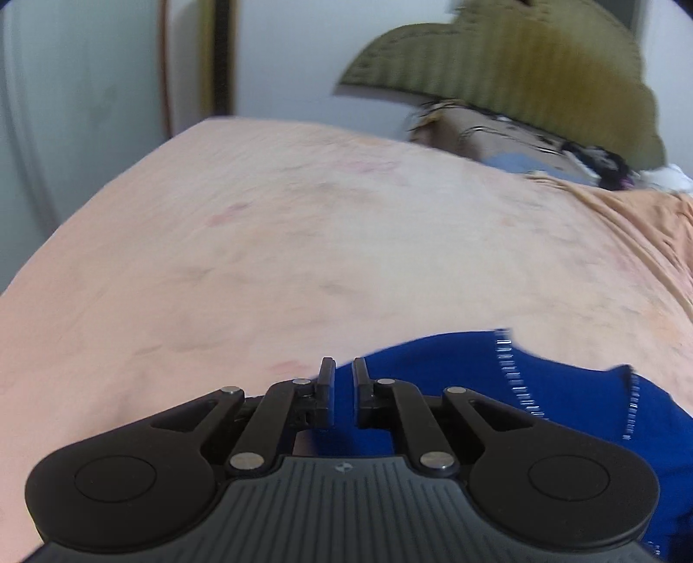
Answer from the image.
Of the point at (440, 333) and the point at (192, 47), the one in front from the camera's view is the point at (440, 333).
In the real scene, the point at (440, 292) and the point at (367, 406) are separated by 0.21 m, point to point.
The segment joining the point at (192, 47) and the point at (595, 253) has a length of 1.42 m.
